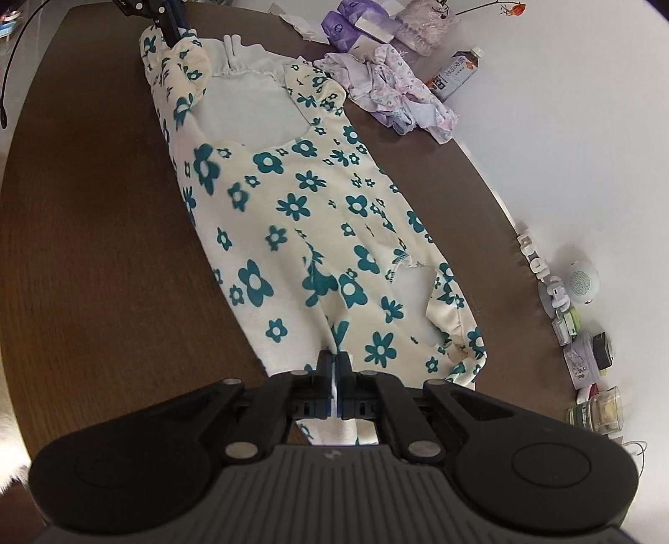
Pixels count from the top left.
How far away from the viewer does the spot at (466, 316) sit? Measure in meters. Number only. 0.299
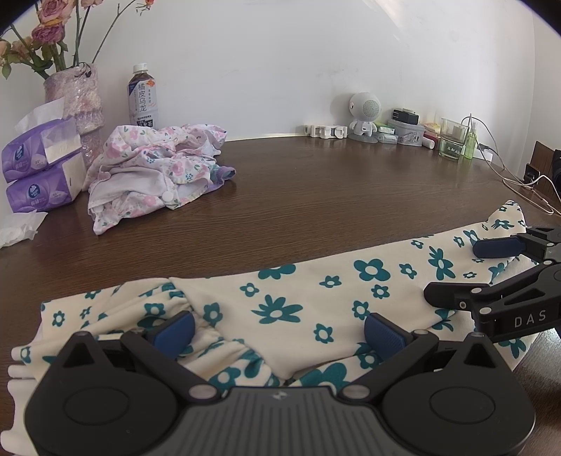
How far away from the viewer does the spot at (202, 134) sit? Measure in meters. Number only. 0.350
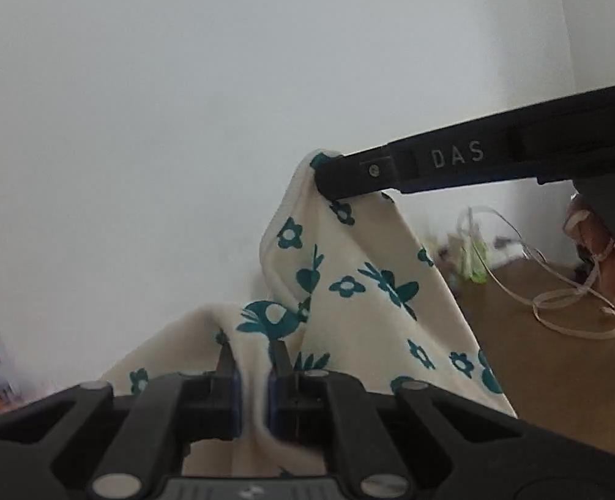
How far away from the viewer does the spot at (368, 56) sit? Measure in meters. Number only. 0.845
